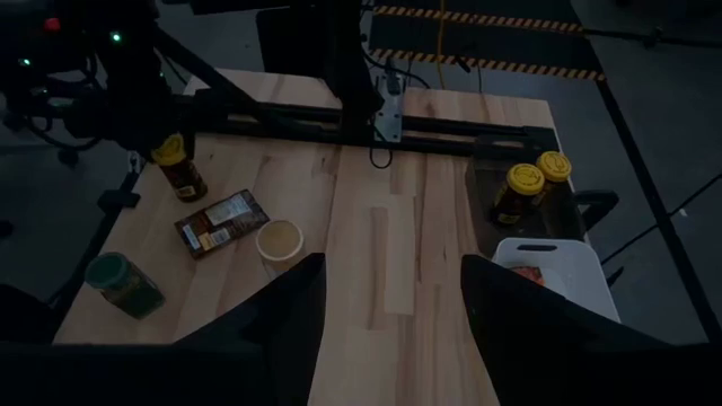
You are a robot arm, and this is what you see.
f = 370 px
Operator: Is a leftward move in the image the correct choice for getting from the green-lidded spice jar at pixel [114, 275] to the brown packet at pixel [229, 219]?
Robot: no
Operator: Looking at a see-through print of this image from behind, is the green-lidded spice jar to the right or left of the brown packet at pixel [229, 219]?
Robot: right
